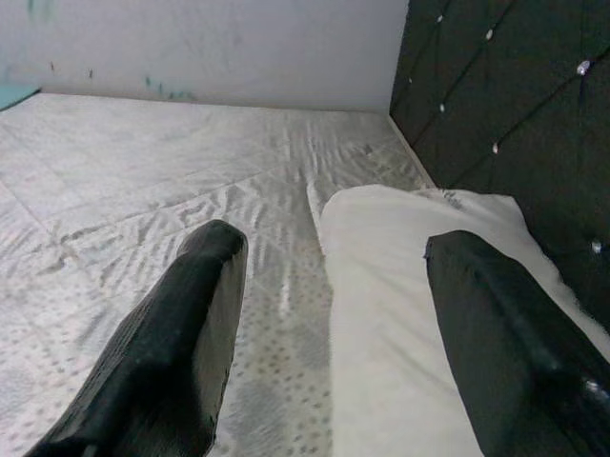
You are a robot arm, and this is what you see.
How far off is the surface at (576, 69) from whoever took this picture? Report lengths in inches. around 20.9 inches
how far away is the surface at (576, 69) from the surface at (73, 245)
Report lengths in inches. around 32.3 inches
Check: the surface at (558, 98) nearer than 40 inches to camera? yep
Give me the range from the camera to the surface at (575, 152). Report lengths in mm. around 529 millimetres
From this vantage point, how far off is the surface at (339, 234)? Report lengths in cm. around 61.2 centimetres
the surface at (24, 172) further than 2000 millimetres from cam nope
